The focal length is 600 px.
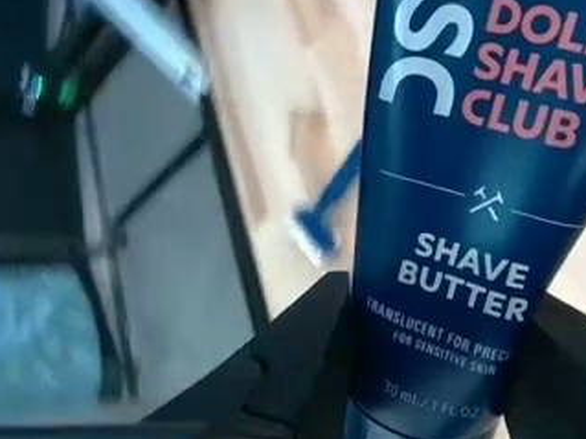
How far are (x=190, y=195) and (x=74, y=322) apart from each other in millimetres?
1958

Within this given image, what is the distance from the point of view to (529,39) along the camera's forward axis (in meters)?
0.07

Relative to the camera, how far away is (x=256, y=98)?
43.5 centimetres

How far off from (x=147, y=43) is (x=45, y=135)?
241 millimetres

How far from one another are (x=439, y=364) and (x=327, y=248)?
0.27 m

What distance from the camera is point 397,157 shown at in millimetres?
80

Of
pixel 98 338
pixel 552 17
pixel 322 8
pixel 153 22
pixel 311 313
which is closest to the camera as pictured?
pixel 552 17

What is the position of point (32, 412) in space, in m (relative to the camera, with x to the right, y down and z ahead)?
(-0.809, 0.606, 2.018)

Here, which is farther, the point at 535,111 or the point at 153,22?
the point at 153,22

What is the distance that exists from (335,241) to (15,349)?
2.01m

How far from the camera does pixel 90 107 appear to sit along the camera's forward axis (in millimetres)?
636

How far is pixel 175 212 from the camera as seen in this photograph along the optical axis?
501 mm

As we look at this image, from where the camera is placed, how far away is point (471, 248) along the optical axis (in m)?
0.08

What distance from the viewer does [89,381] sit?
216.7cm

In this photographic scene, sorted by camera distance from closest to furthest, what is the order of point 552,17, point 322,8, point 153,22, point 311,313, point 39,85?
point 552,17 < point 311,313 < point 322,8 < point 153,22 < point 39,85

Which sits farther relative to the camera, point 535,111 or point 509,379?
point 509,379

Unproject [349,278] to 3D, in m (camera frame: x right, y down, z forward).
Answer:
(0.010, 0.010, 0.105)

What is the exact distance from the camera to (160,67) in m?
0.54

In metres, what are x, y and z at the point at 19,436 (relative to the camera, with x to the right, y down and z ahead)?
(-0.016, 0.013, 0.038)

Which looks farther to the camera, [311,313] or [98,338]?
[98,338]

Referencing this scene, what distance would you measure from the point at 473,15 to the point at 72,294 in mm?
2436

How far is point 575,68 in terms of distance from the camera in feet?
0.22

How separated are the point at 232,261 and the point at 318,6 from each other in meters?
0.19
